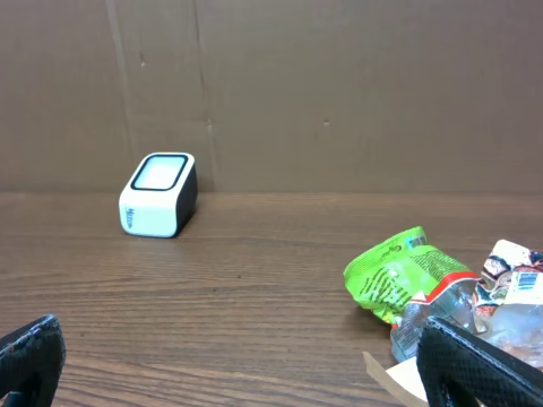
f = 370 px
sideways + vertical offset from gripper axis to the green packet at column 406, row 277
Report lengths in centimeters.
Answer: right by 15 centimeters, then down by 13 centimeters
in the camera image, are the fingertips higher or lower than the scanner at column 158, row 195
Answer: lower
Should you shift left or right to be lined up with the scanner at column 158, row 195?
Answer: left
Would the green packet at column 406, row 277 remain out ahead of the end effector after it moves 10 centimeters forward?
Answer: yes
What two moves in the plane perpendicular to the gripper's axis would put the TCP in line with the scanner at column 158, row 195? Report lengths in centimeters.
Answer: left by 11 centimeters, then down by 13 centimeters
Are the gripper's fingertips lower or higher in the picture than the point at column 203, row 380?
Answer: higher
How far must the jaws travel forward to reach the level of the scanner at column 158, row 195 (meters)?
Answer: 0.40 meters
